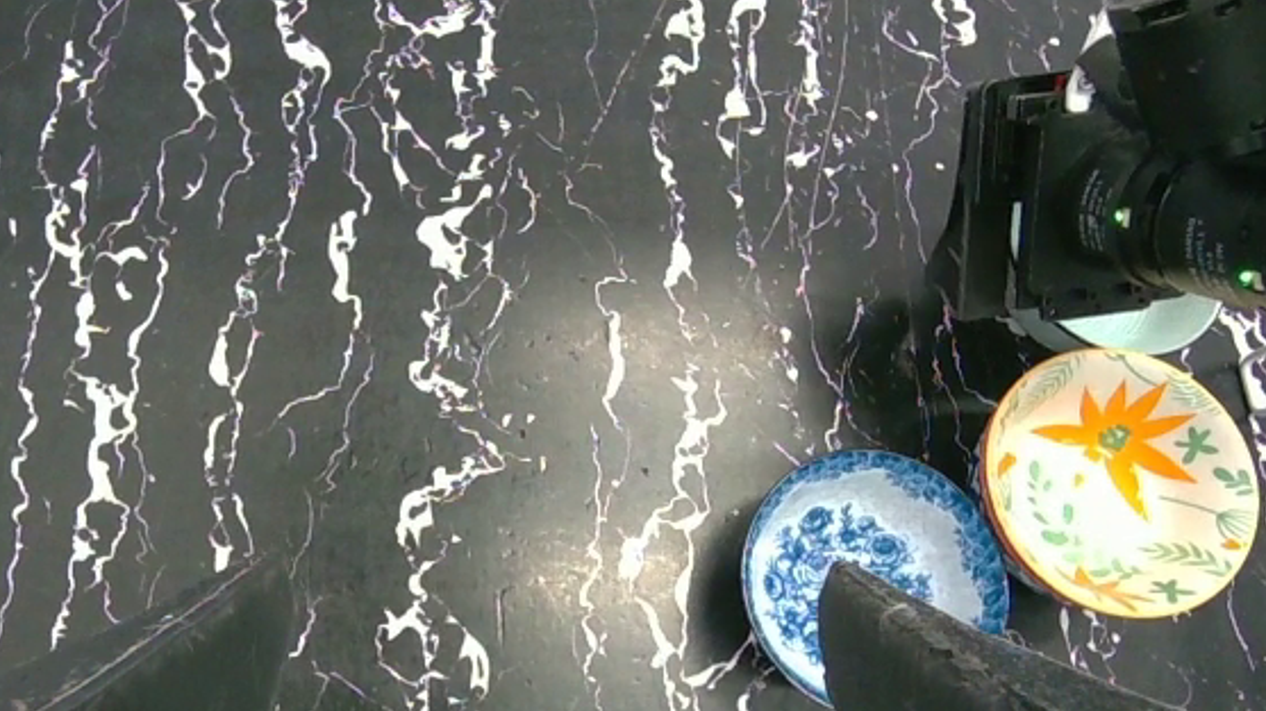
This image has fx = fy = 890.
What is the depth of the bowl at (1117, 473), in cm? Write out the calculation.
Actual size ≈ 12.3 cm
Edge pixels: (980, 483), (1258, 483)
Apparent size = 1258 − 980 = 278 px
Distance from the camera = focal length × actual size ÷ apparent size = 890 × 12.3 ÷ 278 = 39.4 cm
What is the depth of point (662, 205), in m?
0.48
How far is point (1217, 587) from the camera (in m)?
0.38
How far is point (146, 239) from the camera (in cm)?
45.7
